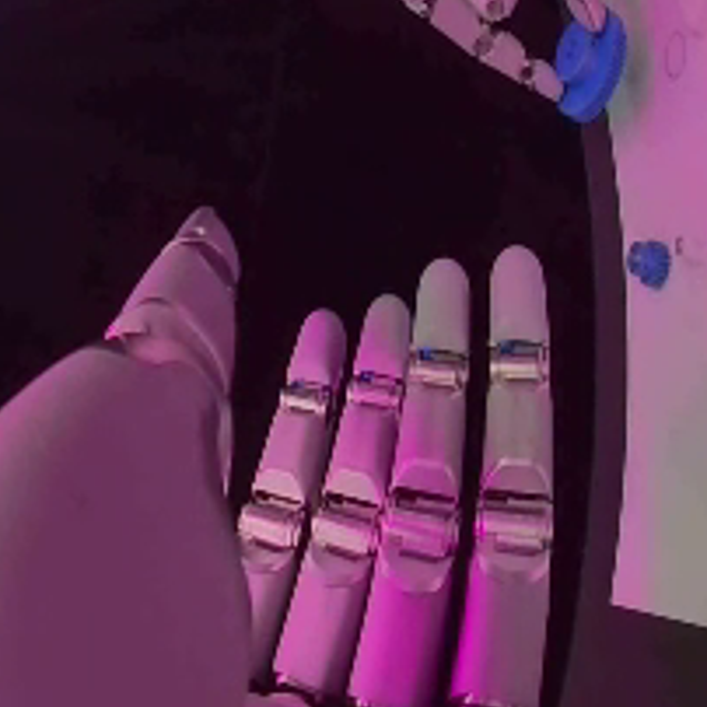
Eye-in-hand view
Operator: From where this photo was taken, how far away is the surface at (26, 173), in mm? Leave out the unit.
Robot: 664
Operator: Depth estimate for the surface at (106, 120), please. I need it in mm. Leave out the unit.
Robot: 688
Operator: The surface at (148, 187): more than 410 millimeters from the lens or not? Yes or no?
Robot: yes
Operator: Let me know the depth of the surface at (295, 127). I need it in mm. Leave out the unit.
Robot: 682
